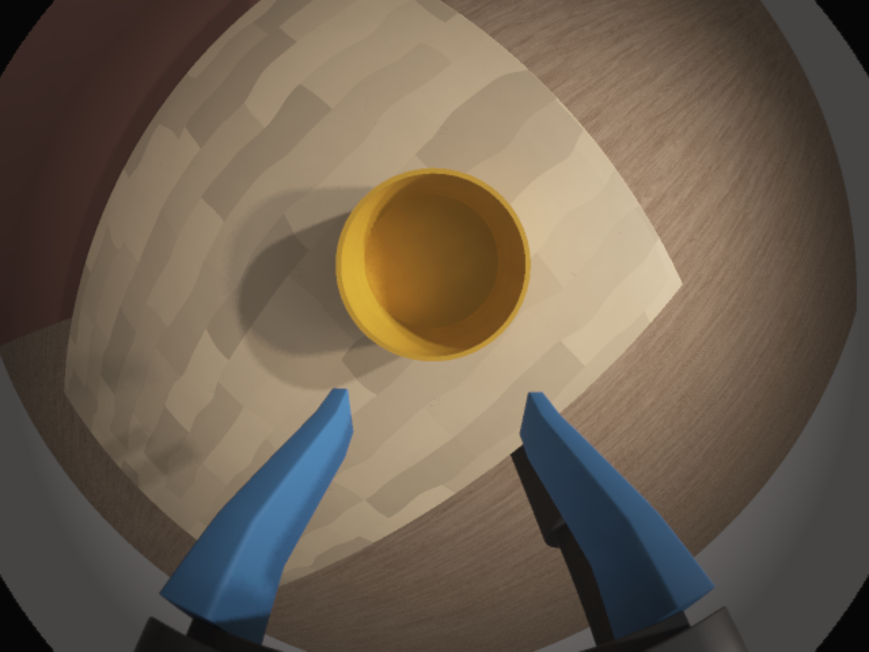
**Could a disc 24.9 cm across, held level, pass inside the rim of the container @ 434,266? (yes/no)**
No

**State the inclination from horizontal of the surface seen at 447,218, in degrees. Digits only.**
0

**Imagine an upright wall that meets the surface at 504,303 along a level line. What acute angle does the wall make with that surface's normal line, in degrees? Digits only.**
84

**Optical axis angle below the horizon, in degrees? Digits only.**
75

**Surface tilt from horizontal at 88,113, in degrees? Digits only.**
90

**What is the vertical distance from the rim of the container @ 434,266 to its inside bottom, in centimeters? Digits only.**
5.0

